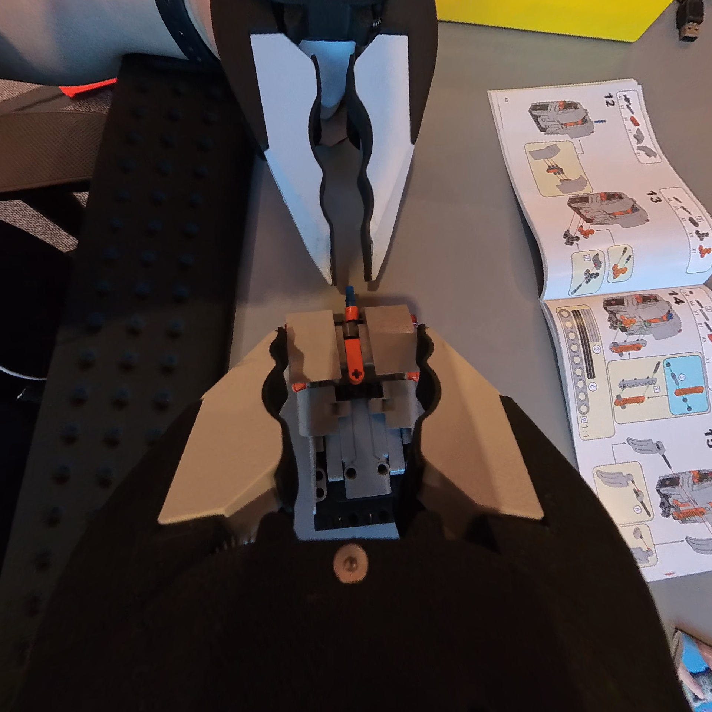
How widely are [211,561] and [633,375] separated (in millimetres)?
262

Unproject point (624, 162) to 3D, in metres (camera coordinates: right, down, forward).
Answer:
(0.211, -0.152, 0.234)

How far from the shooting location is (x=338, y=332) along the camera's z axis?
0.509 feet

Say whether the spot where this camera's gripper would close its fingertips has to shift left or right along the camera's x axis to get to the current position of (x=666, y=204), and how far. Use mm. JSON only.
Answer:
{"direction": "right", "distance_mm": 227}

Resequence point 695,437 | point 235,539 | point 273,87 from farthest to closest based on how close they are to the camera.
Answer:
1. point 695,437
2. point 273,87
3. point 235,539

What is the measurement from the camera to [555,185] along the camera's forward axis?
22.6 cm

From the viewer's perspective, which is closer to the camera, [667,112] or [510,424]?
[510,424]

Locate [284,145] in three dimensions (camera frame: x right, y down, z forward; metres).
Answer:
(-0.031, -0.092, 0.131)

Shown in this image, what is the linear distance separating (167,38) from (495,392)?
296 mm

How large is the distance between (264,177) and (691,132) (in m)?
0.348

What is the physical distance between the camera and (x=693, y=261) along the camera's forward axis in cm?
20.9

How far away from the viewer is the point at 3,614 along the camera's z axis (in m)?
0.152

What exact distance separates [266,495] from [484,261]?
0.215 metres

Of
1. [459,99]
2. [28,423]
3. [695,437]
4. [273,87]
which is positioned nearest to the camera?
[273,87]

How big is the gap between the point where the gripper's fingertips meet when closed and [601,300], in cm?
18.7

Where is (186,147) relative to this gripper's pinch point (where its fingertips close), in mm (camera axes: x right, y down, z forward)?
(-113, -128, 49)

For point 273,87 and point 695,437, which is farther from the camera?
point 695,437

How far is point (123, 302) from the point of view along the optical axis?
0.599 ft

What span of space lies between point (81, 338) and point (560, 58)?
42.1 centimetres

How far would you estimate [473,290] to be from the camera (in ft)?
0.707

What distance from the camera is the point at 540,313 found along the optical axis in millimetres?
214

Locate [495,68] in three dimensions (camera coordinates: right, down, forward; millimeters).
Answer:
(117, -240, 249)

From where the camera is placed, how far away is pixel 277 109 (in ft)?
0.417

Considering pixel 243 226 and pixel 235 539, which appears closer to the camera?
pixel 235 539

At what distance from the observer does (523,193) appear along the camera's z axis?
8.83 inches

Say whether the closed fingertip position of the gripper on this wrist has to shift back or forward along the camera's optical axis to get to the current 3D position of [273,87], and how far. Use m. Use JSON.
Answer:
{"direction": "back", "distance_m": 0.028}

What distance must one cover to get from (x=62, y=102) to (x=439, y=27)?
1464 millimetres
